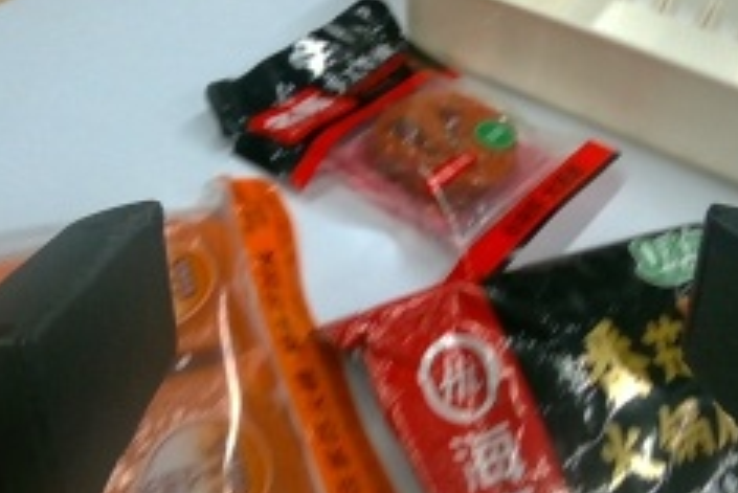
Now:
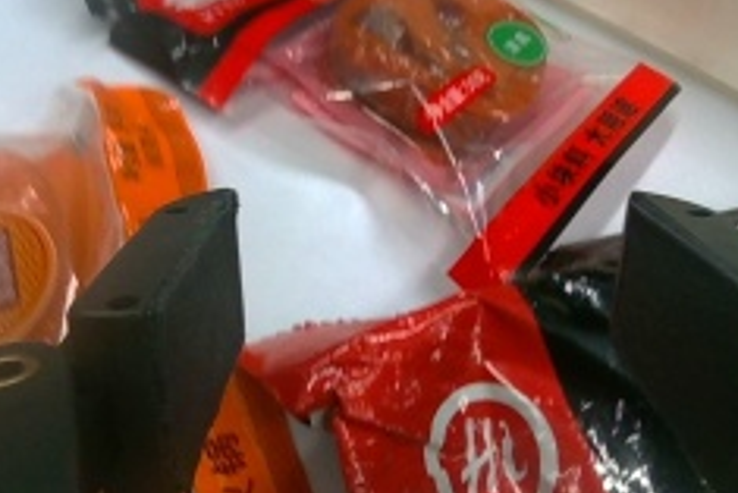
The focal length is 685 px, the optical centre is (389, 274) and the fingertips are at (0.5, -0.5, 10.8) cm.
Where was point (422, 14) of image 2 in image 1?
[430, 120]
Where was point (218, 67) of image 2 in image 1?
[300, 163]
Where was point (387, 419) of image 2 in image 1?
[396, 354]
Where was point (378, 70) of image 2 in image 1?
[400, 158]
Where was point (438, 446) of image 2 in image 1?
[426, 370]
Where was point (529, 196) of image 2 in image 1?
[498, 233]
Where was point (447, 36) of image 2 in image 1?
[446, 133]
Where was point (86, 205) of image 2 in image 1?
[226, 246]
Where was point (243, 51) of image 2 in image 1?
[316, 152]
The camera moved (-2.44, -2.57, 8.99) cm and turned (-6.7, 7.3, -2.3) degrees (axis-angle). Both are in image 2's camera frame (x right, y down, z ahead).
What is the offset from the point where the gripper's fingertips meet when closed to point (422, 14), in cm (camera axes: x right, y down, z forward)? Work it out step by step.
Match in image 1: (430, 120)
Lens distortion: small
With the camera's turn undone = (430, 120) rotated by (6.7, -7.3, 2.3) degrees = (350, 33)
Parallax in x = 350 − 422 = -72 px
Pixels from centre = 350 − 389 = -39 px
Depth = (focal length × move right − pixels from centre × move ahead) / parallax = (685 × (-2.44) − (-39) × 8.99) / (-72) = (-1671.4 − (-350.61)) / (-72) = -1320.79 / (-72) = 18.3 cm
Right of the camera = (x − centre x) × depth / focal length = (422 − 389) × 18.3 / 685 = 0.9 cm
Down from the camera = (y − centre y) × depth / focal length = (14 − 274) × 18.3 / 685 = -6.9 cm
Offset = (right, down, depth) − fingertips = (0.9, -6.9, 18.3) − (0.5, -0.5, 10.8) = (0.4, -6.4, 7.5) cm
Between the fingers? no
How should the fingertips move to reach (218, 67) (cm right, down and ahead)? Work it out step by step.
Match in image 1: (300, 163)
Lens distortion: small
With the camera's turn undone = (300, 163) rotated by (6.7, -7.3, 2.3) degrees = (212, 69)
Parallax in x = 212 − 218 = -6 px, too small to triangulate
Depth by eye ≈ 17.8 cm
Right of the camera = (x − centre x) × depth / focal length = (218 − 389) × 17.8 / 685 = -4.4 cm
Down from the camera = (y − centre y) × depth / focal length = (67 − 274) × 17.8 / 685 = -5.4 cm
Offset = (right, down, depth) − fingertips = (-4.4, -5.4, 17.8) − (0.5, -0.5, 10.8) = (-4.9, -4.9, 7.0) cm
Between the fingers? no
